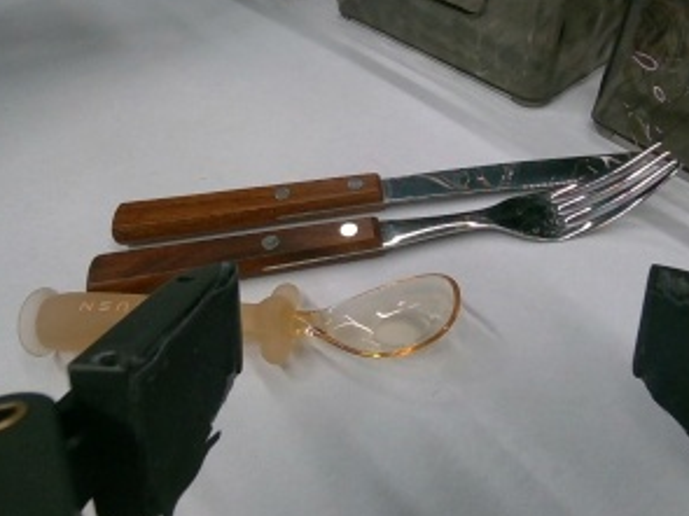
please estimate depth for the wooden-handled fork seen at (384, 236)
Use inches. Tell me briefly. Along the camera's viewing axis, the wooden-handled fork seen at (384, 236) is 6.8 inches out.
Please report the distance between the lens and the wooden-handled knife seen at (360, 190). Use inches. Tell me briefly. The depth of the wooden-handled knife seen at (360, 190) is 7.3 inches.
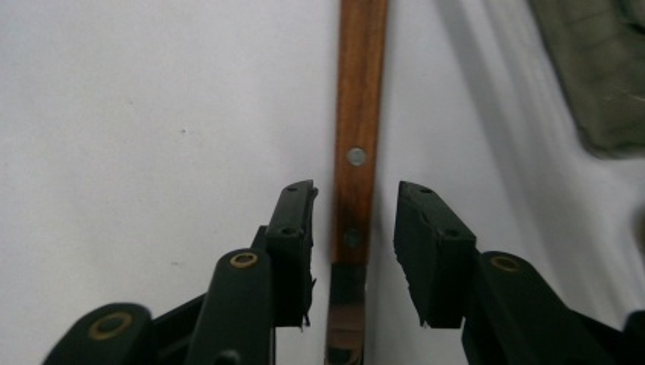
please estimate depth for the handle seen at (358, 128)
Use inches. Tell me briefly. Along the camera's viewing axis, the handle seen at (358, 128) is 4.2 inches out.
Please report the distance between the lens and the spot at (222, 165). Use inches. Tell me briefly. The depth of the spot at (222, 165) is 4.7 inches.
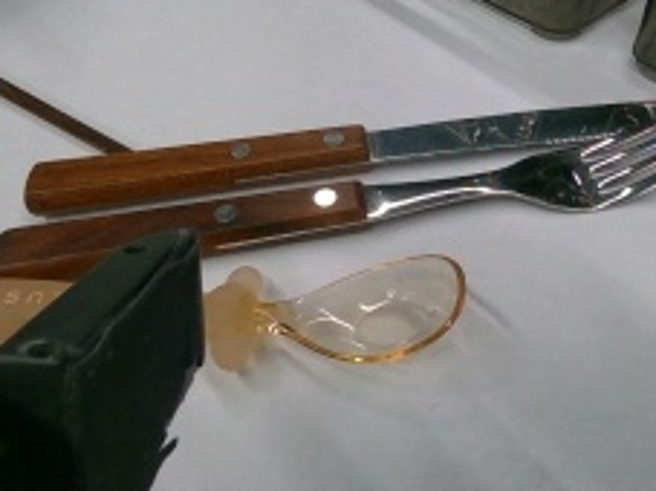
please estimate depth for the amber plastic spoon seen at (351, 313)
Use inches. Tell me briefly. Along the camera's viewing axis, the amber plastic spoon seen at (351, 313) is 6.1 inches out.
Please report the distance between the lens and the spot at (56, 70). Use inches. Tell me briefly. The depth of the spot at (56, 70) is 9.3 inches.
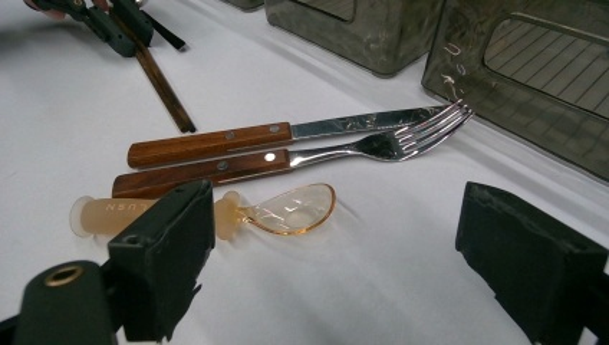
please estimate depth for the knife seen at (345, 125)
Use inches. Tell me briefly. Along the camera's viewing axis, the knife seen at (345, 125) is 7.6 inches out.
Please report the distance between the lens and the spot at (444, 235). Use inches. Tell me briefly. The depth of the spot at (444, 235) is 5.7 inches.
